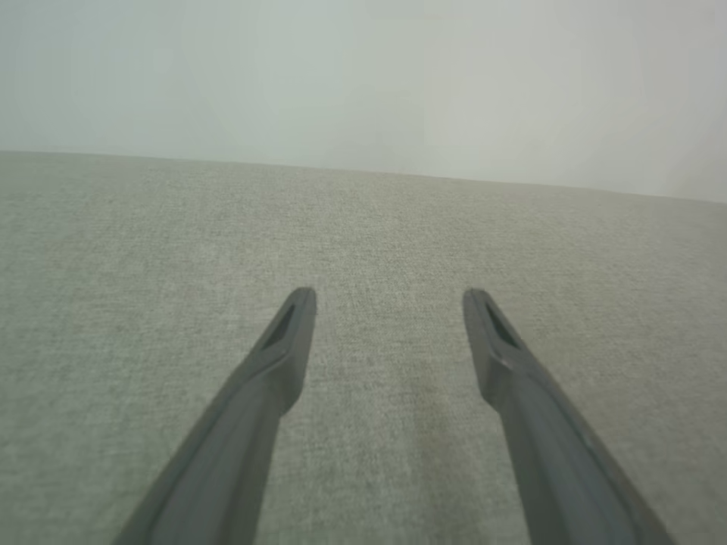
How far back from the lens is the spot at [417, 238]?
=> Its depth is about 20.6 cm.
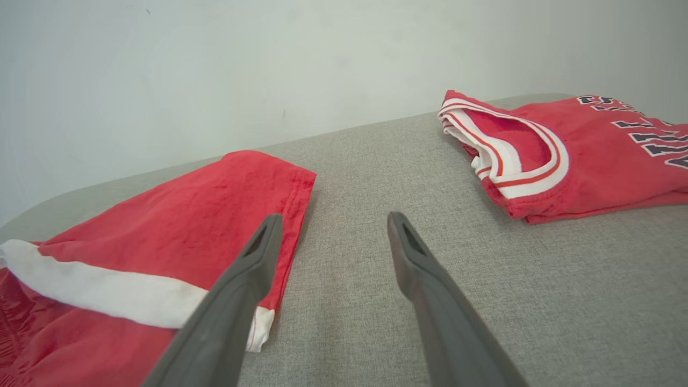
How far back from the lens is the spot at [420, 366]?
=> Its depth is about 13.7 cm.
